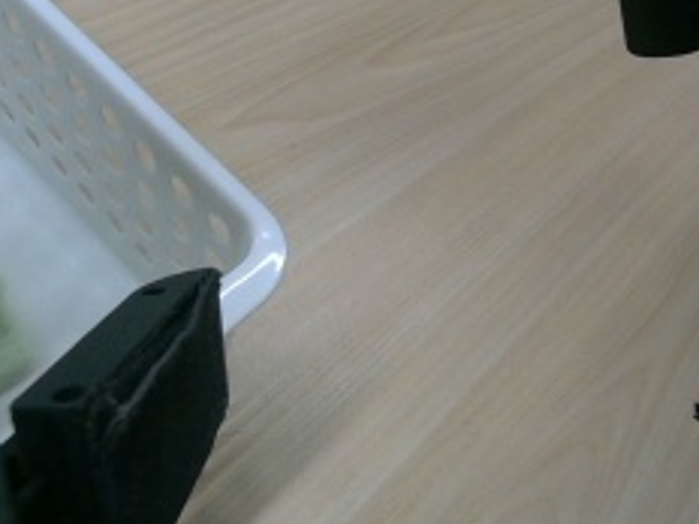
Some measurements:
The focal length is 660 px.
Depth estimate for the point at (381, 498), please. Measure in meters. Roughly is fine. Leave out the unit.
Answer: 0.21
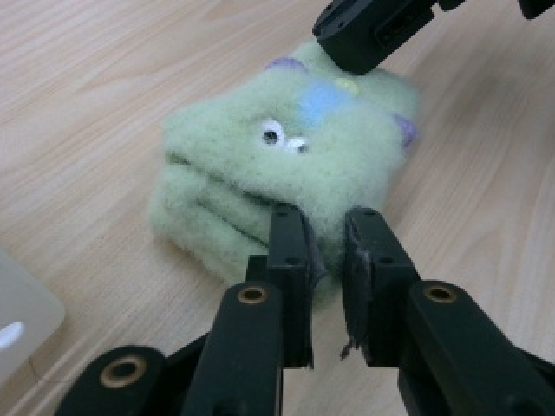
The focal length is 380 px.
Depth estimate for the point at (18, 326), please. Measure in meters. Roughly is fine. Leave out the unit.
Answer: 0.11
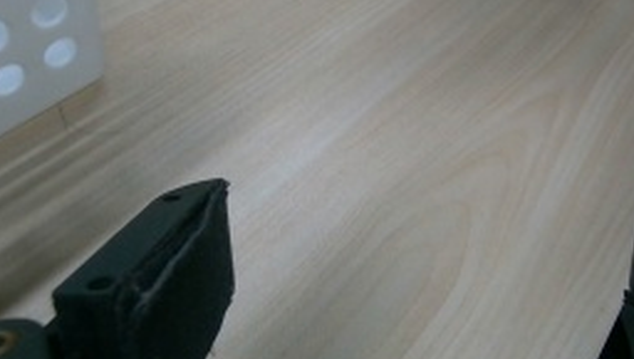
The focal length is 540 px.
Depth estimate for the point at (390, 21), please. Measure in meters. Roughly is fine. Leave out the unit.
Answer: 0.22
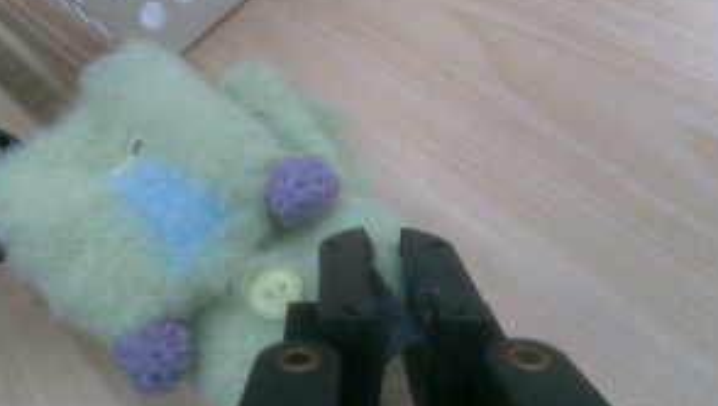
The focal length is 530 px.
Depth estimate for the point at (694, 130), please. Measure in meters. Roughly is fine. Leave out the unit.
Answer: 0.15
